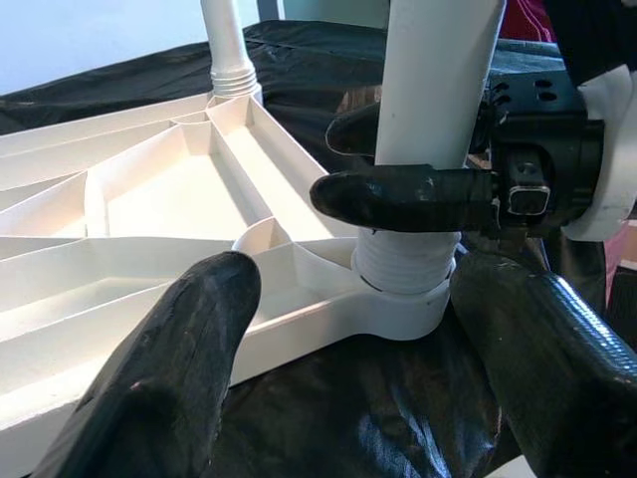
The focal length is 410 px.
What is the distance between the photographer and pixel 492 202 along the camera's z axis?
15.1cm

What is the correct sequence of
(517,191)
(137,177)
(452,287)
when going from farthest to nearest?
(137,177) > (517,191) > (452,287)

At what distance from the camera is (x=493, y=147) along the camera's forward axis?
15.6 centimetres

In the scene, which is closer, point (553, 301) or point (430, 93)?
point (553, 301)

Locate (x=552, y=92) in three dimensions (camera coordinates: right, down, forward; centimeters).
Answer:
(8.4, -5.3, 14.7)

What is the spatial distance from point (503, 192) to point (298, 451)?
5.30 inches

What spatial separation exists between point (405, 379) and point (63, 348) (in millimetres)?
156

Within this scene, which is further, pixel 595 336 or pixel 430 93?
pixel 430 93

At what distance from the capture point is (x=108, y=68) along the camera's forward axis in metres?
0.513

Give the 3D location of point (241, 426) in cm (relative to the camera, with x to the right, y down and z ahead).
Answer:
(-3.6, 8.5, 18.2)

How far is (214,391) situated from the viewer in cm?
7.3

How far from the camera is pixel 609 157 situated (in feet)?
0.450

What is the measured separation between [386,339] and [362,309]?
0.073 feet

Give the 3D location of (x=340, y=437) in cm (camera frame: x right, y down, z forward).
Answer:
(0.8, 8.7, 17.6)

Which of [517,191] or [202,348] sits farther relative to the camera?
[517,191]

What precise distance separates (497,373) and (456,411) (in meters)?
0.118

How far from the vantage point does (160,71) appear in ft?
1.718

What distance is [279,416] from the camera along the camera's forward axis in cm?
18.5

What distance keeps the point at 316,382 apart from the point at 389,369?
3.6 cm

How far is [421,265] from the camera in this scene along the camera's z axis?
0.188 metres

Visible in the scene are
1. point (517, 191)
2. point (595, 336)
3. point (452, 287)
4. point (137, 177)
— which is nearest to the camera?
point (595, 336)

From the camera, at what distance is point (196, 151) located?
0.354m

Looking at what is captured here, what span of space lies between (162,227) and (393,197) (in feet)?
0.590
